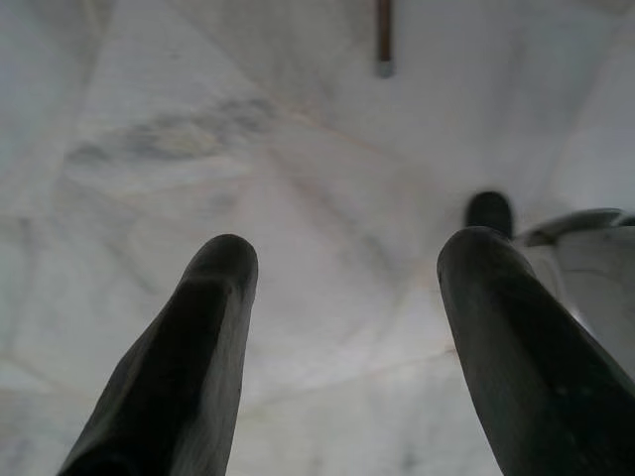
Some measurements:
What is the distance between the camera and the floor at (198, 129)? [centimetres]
61.5cm.
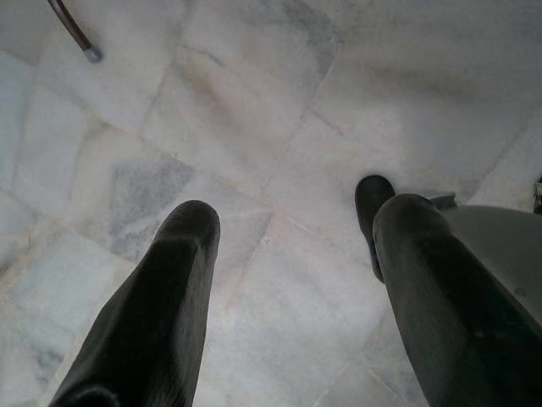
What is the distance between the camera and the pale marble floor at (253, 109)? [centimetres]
61.1cm.
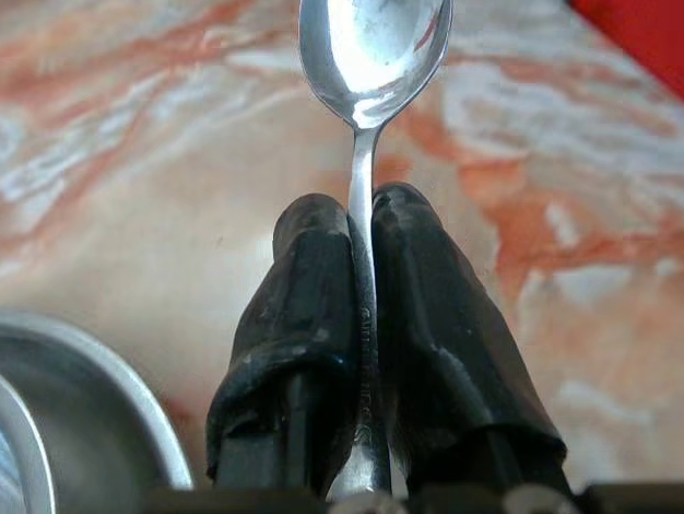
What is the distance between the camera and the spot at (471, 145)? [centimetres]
23.7cm.
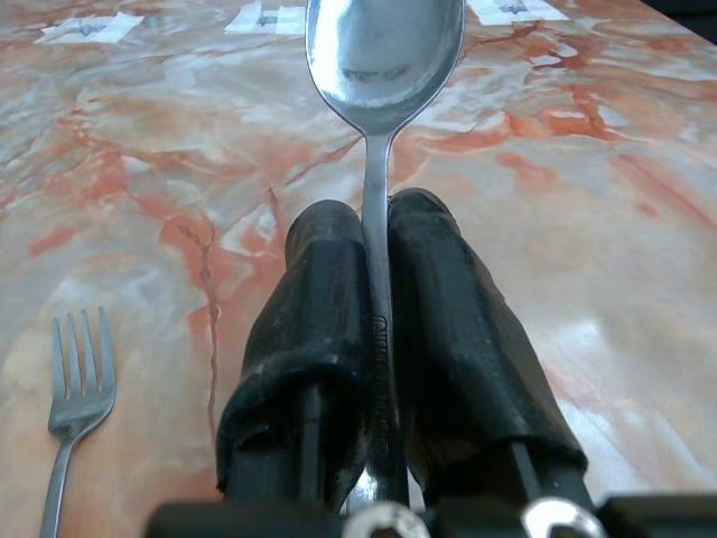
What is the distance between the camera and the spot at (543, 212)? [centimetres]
25.4cm.
